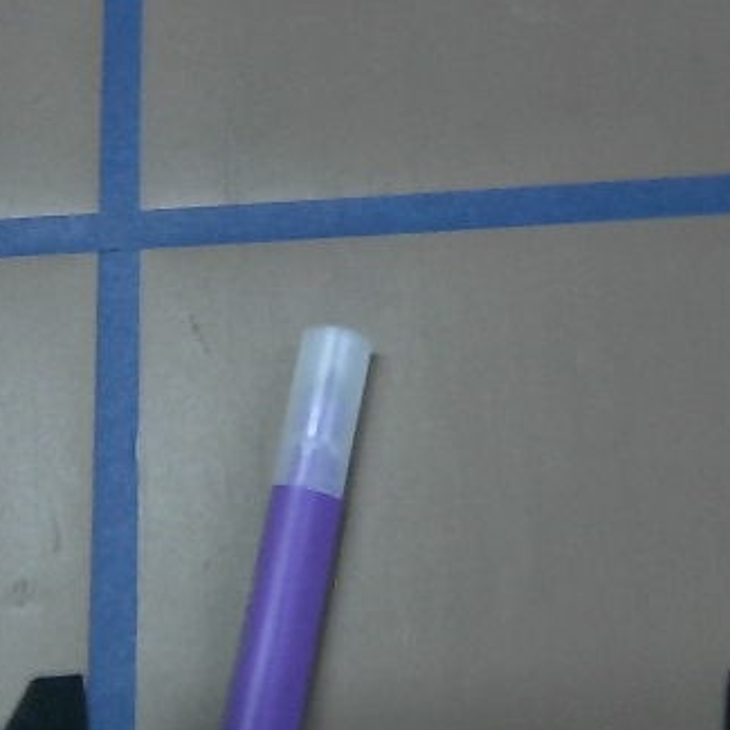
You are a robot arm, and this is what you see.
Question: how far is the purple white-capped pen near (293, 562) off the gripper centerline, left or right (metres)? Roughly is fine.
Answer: left 0.02

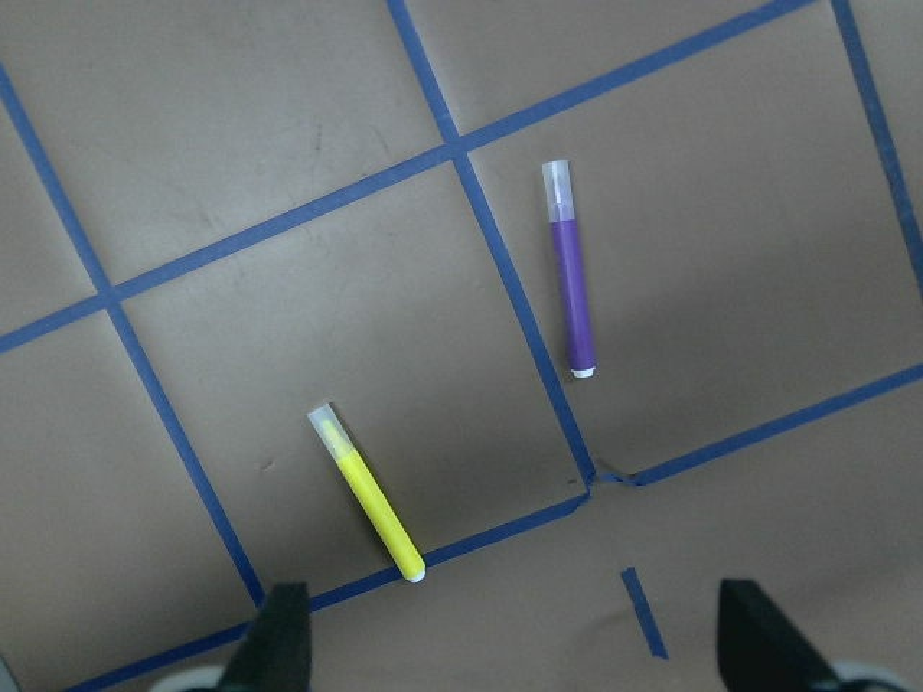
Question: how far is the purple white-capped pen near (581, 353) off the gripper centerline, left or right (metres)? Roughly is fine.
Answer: right 0.06

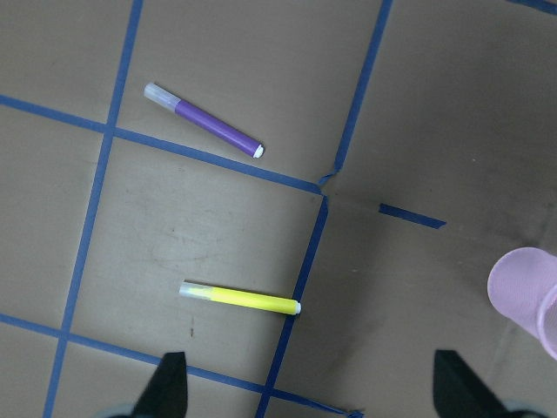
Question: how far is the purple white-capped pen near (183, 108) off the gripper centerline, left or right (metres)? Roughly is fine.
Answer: left 0.11

